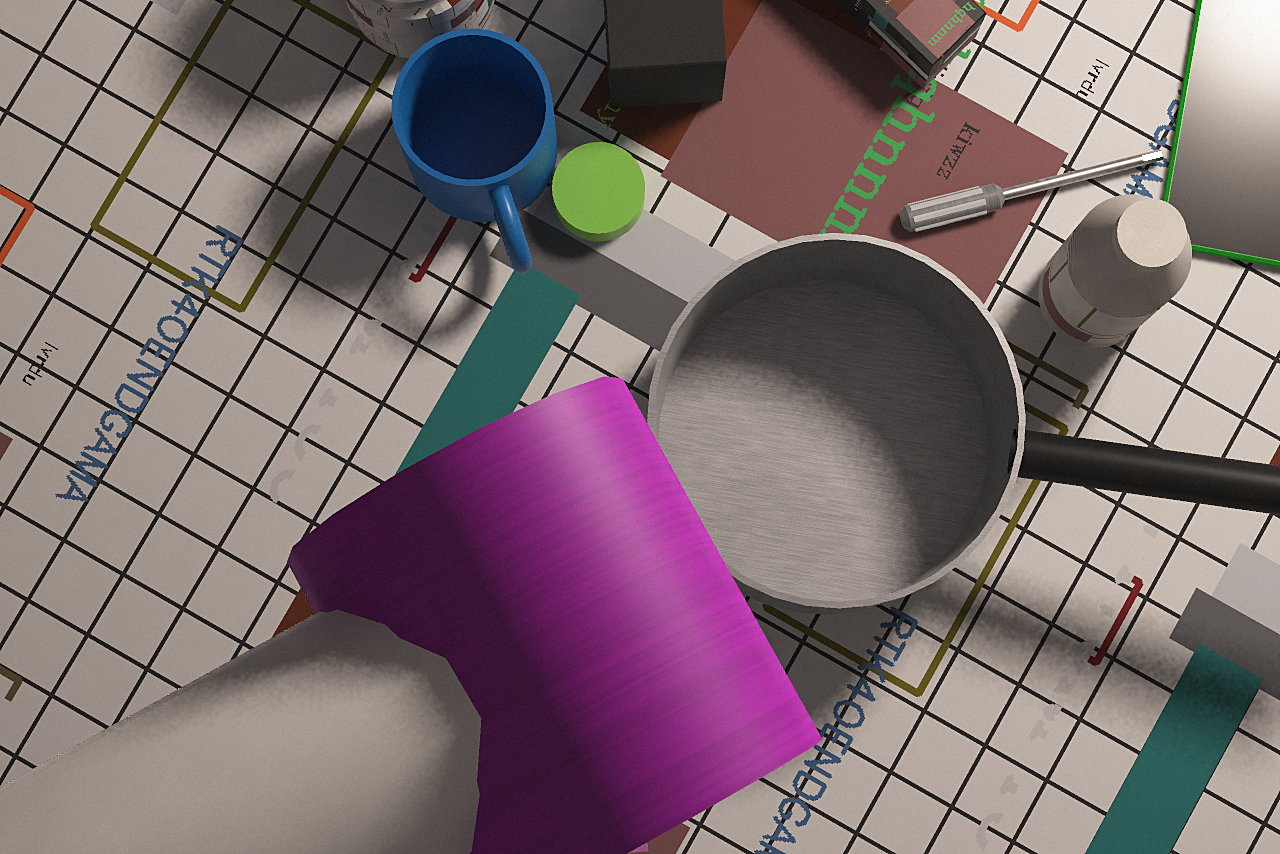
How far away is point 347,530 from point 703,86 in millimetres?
665

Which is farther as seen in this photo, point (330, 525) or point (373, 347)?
point (373, 347)

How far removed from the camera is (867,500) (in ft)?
4.379

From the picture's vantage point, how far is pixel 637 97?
134.4cm

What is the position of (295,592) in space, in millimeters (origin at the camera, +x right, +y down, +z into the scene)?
(-165, 79, 1333)

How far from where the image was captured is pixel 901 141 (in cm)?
136.1

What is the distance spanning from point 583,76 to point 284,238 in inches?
6.55

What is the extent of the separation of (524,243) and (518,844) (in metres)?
0.625

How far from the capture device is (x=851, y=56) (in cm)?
136.6

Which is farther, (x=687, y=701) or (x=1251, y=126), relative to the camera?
(x=1251, y=126)

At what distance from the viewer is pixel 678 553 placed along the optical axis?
28.01 inches

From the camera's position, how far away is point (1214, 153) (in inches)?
53.21

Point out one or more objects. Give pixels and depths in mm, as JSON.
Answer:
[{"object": "mug", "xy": [478, 130], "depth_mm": 1357}, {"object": "bottle", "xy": [1115, 270], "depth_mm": 1221}]

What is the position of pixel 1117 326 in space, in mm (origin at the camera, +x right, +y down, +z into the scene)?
(220, -46, 1282)

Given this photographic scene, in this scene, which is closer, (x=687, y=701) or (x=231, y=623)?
(x=687, y=701)

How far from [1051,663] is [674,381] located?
226mm

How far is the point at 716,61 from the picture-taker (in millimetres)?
1288

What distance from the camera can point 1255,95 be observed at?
135.5 cm
